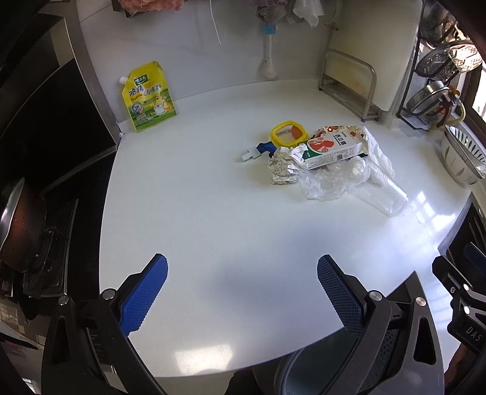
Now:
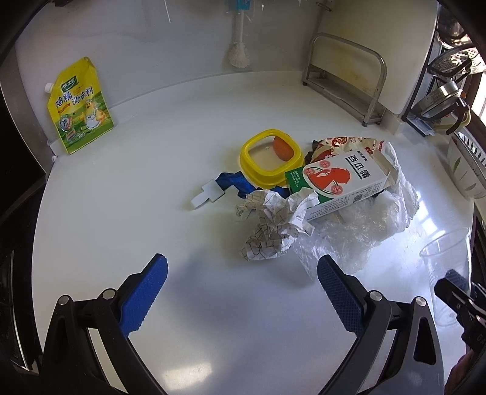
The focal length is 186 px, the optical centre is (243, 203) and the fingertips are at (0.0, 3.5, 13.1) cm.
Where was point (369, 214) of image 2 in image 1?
[345, 167]
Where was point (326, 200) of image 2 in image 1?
[318, 155]
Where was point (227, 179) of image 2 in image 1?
[263, 146]
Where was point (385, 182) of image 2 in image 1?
[359, 149]
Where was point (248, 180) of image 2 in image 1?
[275, 146]
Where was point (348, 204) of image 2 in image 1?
[334, 161]
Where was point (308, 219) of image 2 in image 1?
[309, 168]
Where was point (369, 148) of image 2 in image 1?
[353, 132]
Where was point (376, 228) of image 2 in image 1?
[348, 175]
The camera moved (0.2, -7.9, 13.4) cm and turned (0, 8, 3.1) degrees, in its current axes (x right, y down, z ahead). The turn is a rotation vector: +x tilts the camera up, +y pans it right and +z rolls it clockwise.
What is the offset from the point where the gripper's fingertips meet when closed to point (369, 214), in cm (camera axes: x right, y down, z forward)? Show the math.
In image 1: (345, 167)
Lens distortion: significant, but it mostly cancels in the depth
With the camera's turn undone = (345, 167) rotated by (0, -8, -3.1) degrees = (312, 165)
Shift in x = 312 - 369 = -57 px
Pixels from centre = 312 - 243 = 69 px
Depth = (focal length · move right - pixels from centre · move ahead) / shift = (186 · 0.2 - 69 · 13.4) / (-57) = (37.2 - 924.6) / (-57) = -887.4 / (-57) = 15.6 cm
Right of the camera ≈ 12.8 cm
Down from the camera ≈ 1.1 cm
From the fingertips = (right, down, depth) - fingertips = (12.8, 1.1, 15.6) - (0.0, 3.5, 13.1) = (12.8, -2.4, 2.5) cm
Between the fingers? no
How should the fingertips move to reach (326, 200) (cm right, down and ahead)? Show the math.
In image 1: (318, 155)
Lens distortion: too large to triangulate
Depth by eye ≈ 15.5 cm
Right of the camera ≈ 7.5 cm
Down from the camera ≈ -0.2 cm
From the fingertips = (right, down, depth) - fingertips = (7.5, -0.2, 15.5) - (0.0, 3.5, 13.1) = (7.5, -3.7, 2.4) cm
Between the fingers? no
